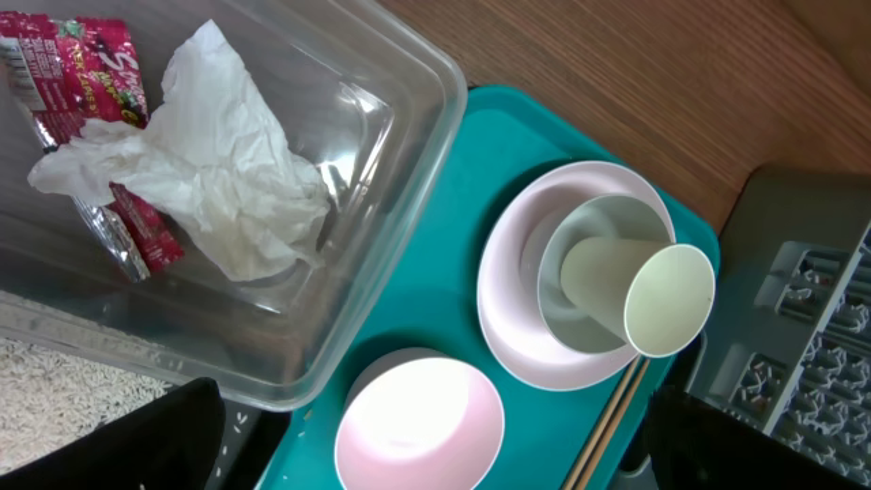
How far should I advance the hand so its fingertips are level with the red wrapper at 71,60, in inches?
6.4 inches
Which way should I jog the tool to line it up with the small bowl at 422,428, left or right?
left
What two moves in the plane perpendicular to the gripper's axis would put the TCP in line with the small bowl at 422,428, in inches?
0.4 inches to the left and 7.9 inches down
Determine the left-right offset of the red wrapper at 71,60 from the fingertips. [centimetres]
17.9 centimetres to the left
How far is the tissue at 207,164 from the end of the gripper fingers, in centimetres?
20.5 centimetres
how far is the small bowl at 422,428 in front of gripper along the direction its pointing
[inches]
6.8 inches
